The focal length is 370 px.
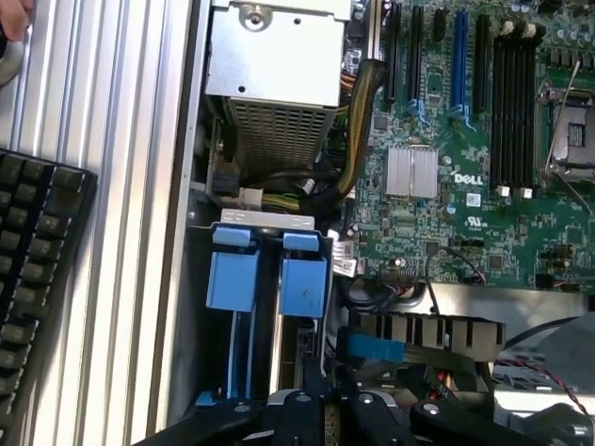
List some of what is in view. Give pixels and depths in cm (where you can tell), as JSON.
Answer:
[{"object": "disk", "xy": [303, 287], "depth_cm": 17.3}, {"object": "blue plug", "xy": [372, 346]}]

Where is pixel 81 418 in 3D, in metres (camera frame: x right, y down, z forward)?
(-0.184, 0.167, 0.311)

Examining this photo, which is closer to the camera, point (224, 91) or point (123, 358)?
point (224, 91)

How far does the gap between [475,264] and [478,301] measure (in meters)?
0.038

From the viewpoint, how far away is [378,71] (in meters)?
0.247

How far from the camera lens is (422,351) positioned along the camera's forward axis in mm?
229

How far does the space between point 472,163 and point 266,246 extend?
0.742ft

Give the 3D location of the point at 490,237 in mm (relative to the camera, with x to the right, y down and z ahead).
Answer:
(169, 13, 322)

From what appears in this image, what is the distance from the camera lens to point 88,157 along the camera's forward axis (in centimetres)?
32.8

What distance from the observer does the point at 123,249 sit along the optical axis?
12.81 inches

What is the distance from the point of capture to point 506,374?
0.840ft

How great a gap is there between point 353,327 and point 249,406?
0.504ft

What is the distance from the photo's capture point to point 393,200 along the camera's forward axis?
0.318 meters

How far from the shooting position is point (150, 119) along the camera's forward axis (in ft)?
1.105

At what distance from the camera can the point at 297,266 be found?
17.4 centimetres

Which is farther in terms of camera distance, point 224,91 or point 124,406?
point 124,406

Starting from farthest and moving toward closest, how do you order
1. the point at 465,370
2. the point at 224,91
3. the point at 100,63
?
the point at 100,63, the point at 465,370, the point at 224,91

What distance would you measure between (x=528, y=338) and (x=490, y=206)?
11.2cm
